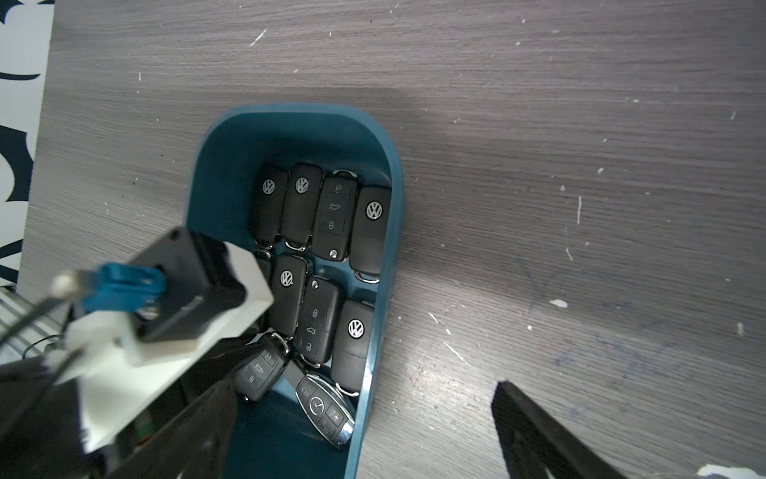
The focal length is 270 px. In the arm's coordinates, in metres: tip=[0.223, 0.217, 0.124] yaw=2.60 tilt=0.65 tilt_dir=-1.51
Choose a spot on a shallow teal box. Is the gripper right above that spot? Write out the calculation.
Shallow teal box: pixel (395, 178)
Where the gripper would land: (434, 323)
Error right in the picture ~ -0.007 m
Error up in the picture ~ 0.083 m
Picture right, in the arm's axes = (cos(yaw), sin(yaw)) = (cos(2.60), sin(2.60)) = (-0.857, 0.516)
Picture up, in the arm's axes = (-sin(yaw), cos(yaw)) = (-0.516, -0.857)
Move = error right * picture right + error up * picture up = -0.007 * (-0.857, 0.516) + 0.083 * (-0.516, -0.857) = (-0.037, -0.075) m
New position = tip + move = (0.223, 0.217) + (-0.037, -0.075) = (0.186, 0.142) m
Distance to move = sqrt((-0.037)**2 + (-0.075)**2) = 0.084 m
Lined up (within 0.02 m)? 0.084 >= 0.02, so no
